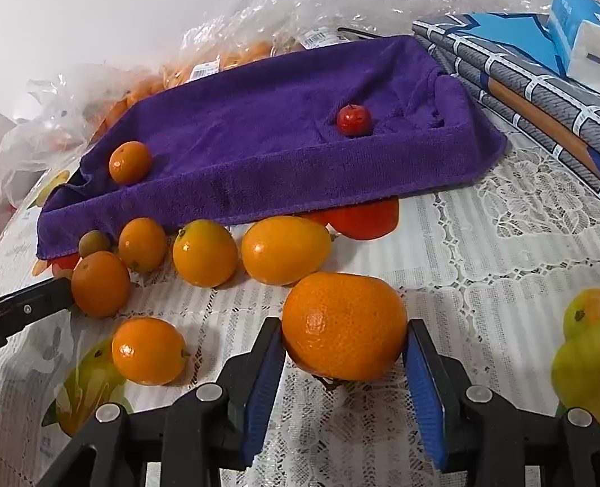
The mandarin located at (x=344, y=327) appears at a camera distance of 10.1 cm.
Between the spot at pixel (x=582, y=265) and the spot at pixel (x=118, y=140), the distance is 41.0 cm.
The spot at pixel (x=118, y=140) is at a depth of 33.0 cm.
The mandarin located at (x=344, y=327) lies at a distance from the spot at pixel (x=323, y=26) of about 38.4 cm.
Along the camera's viewing axis, the spot at pixel (x=314, y=314) is 10.5 cm out.
Ranking the spot at pixel (x=345, y=253) and the spot at pixel (x=323, y=26) by depth, the farther comes out as the spot at pixel (x=323, y=26).
The camera sees the spot at pixel (x=541, y=279) at a depth of 12.5 cm.
The direct distance between the spot at pixel (x=541, y=279) and the spot at pixel (x=345, y=253) works out to 9.5 cm.
